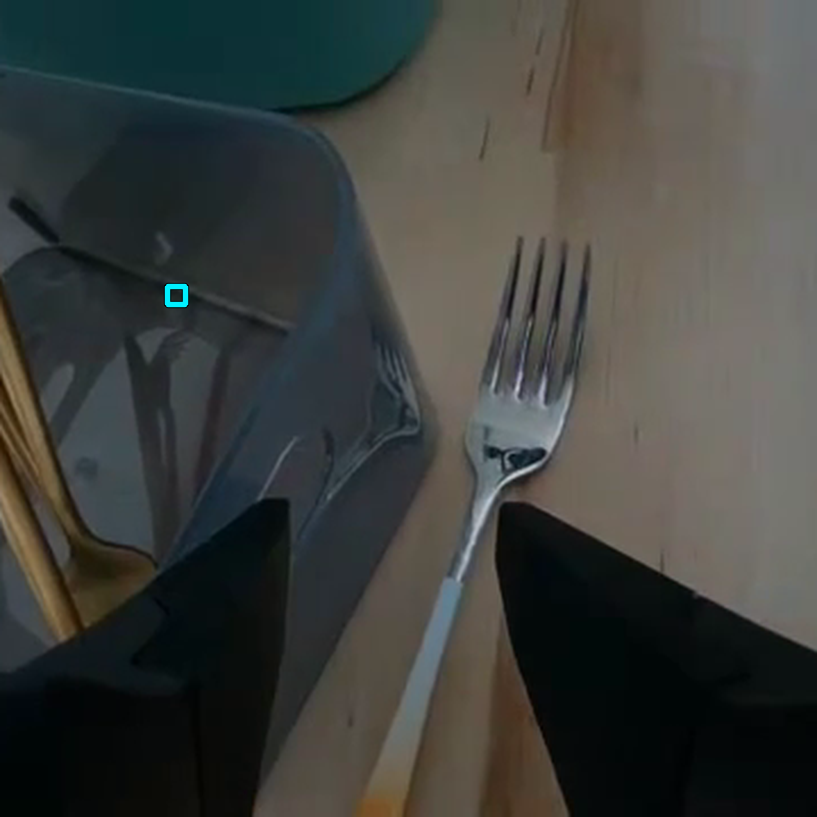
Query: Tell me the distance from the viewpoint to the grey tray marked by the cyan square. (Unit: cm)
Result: 22.4 cm.
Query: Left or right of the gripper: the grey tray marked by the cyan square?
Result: Left.
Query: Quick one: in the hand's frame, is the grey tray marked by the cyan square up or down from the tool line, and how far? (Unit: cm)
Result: 1.3 cm up.
